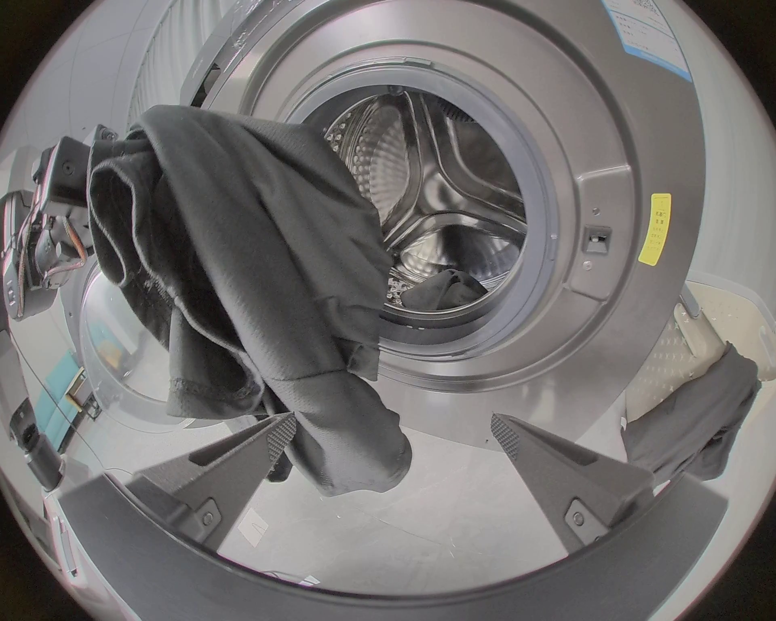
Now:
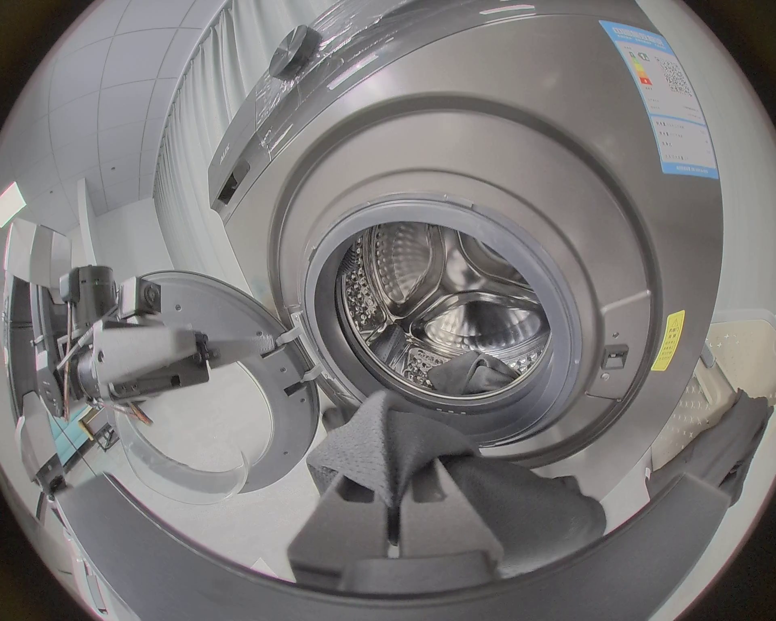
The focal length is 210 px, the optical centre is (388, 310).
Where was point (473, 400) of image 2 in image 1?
[445, 314]
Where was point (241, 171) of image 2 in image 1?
[211, 79]
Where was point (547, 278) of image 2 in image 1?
[513, 134]
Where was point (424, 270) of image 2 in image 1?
[400, 192]
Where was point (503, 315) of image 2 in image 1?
[481, 243]
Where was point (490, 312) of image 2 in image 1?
[468, 240]
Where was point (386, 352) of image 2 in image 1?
hidden
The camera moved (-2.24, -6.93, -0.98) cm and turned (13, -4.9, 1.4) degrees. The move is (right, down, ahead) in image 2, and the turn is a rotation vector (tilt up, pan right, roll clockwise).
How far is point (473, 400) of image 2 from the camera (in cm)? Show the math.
Same point in image 1: (445, 314)
Lens distortion: too large to triangulate
Depth by eye ≈ 30.5 cm
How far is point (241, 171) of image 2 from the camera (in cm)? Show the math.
Same point in image 1: (211, 79)
Lens distortion: too large to triangulate
Depth by eye ≈ 20.8 cm
